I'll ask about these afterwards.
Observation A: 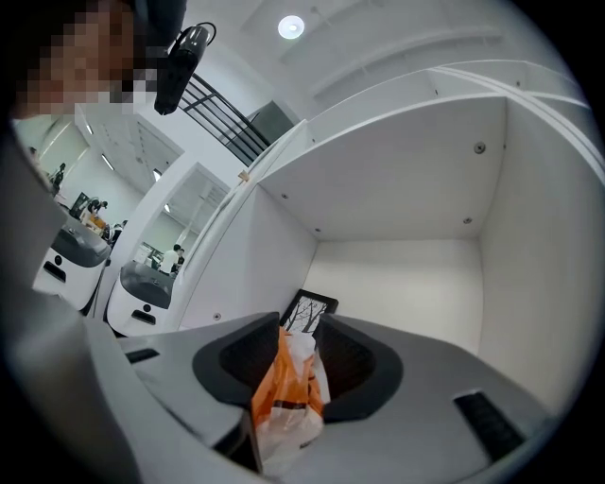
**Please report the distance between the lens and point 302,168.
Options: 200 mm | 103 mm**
200 mm

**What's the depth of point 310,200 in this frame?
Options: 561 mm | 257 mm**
257 mm

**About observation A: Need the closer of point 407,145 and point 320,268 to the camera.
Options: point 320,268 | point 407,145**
point 407,145

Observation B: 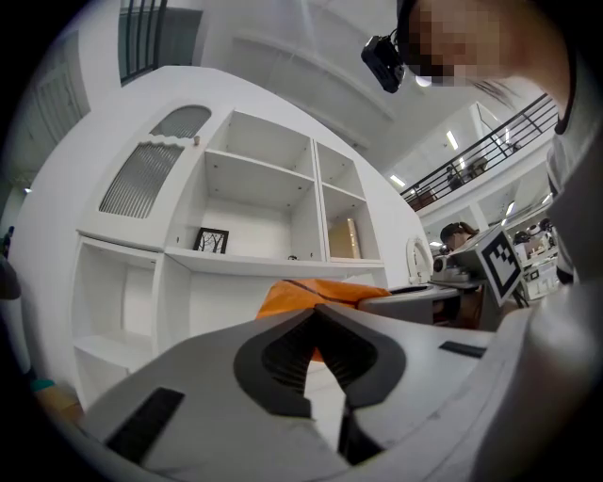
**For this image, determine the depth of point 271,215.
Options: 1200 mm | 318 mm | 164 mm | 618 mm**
618 mm

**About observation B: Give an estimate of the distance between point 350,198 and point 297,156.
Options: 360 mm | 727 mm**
360 mm

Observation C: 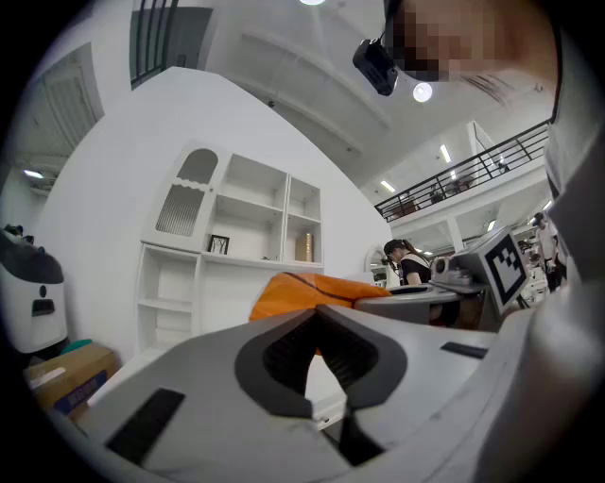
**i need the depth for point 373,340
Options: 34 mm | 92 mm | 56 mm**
56 mm

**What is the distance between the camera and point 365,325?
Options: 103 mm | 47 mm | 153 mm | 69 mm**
69 mm

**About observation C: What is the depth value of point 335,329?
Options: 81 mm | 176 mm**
81 mm

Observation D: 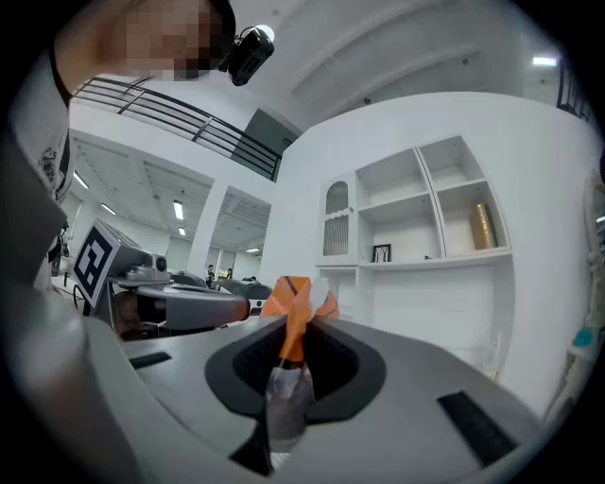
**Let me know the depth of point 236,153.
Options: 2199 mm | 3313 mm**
2199 mm

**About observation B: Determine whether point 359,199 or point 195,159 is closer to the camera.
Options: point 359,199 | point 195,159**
point 195,159

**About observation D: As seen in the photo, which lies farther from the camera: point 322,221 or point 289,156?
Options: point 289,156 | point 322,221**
point 289,156

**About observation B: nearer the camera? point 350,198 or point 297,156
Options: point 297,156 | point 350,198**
point 350,198

